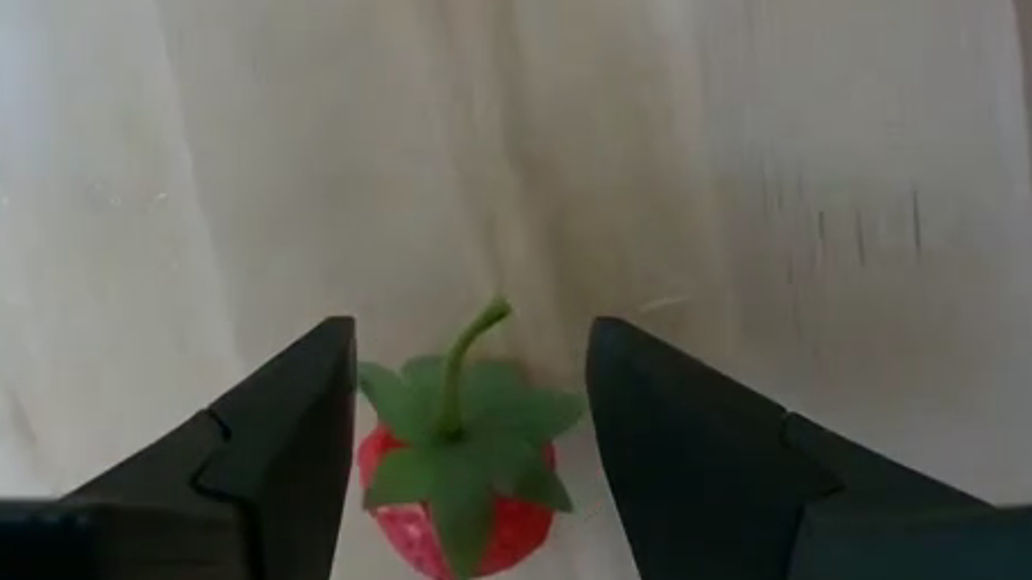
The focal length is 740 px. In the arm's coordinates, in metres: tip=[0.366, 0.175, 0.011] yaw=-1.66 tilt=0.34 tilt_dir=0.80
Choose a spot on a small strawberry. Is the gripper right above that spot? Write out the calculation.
Small strawberry: at (467, 494)
Going straight down, the gripper lands at: (509, 320)
Error right in the picture ≈ -0.004 m
Error up in the picture ≈ -0.024 m
Picture right, in the arm's axes = (cos(yaw), sin(yaw)) = (cos(-1.66), sin(-1.66)) = (-0.089, -0.996)
Picture up, in the arm's axes = (-sin(yaw), cos(yaw)) = (0.996, -0.089)
Move = error right * picture right + error up * picture up = -0.004 * (-0.089, -0.996) + (-0.024) * (0.996, -0.089) = (-0.024, 0.006) m
Goal = tip + move = (0.366, 0.175) + (-0.024, 0.006) = (0.342, 0.181) m
Distance to move = sqrt((-0.024)^2 + 0.006^2) = 0.025 m
Lined up (within 0.02 m)? 0.025 >= 0.02, so no
